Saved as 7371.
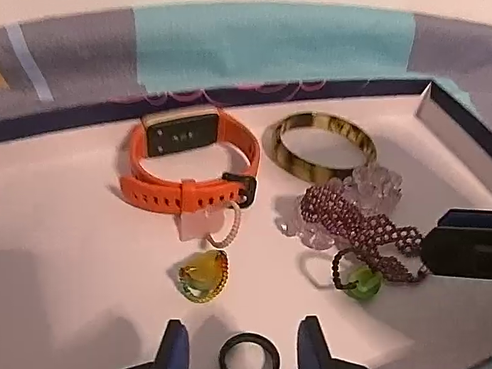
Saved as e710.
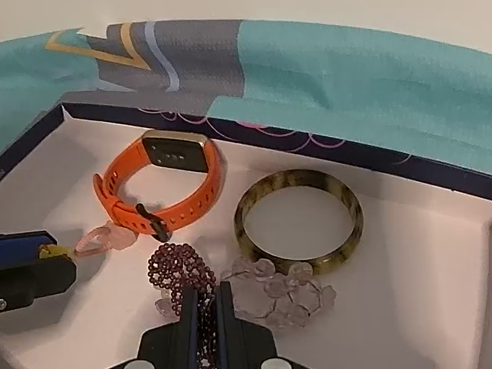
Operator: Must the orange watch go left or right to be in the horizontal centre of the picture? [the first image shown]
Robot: Right
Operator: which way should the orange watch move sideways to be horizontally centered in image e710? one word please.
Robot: Right
